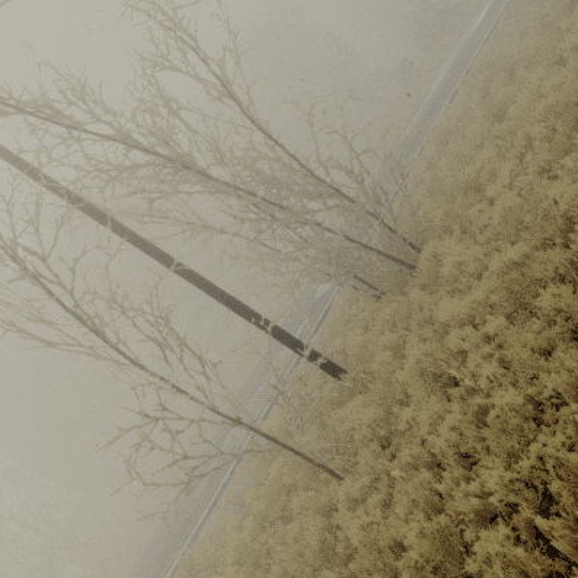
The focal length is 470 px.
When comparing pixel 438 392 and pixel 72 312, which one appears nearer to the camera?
pixel 438 392

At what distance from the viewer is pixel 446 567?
4.90 m

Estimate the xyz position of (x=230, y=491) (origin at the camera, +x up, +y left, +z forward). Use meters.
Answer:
(-5.90, 1.64, 14.16)

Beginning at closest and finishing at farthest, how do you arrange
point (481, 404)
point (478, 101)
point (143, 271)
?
point (481, 404) < point (478, 101) < point (143, 271)

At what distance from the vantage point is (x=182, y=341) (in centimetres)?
731

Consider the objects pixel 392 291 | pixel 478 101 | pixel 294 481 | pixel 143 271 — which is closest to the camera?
pixel 294 481

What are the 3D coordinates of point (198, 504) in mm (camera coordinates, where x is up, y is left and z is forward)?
(-7075, 2900, 16051)

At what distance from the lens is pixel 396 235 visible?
429 inches

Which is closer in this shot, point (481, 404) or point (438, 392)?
point (481, 404)

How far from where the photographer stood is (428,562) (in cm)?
519

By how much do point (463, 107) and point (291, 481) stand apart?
1323 cm

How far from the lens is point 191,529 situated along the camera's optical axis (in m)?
15.2

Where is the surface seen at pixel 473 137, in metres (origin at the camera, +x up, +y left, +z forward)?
(4.14, -5.06, 12.15)

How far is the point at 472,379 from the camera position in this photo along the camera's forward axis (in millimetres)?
6800

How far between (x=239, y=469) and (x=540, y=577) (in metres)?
11.8

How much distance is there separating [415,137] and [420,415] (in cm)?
1696

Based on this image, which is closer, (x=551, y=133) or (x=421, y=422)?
(x=421, y=422)

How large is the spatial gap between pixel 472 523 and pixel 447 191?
29.8ft

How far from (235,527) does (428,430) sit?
25.2 ft

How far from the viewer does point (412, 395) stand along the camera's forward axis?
25.9 feet

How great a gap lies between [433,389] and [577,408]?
2789 millimetres
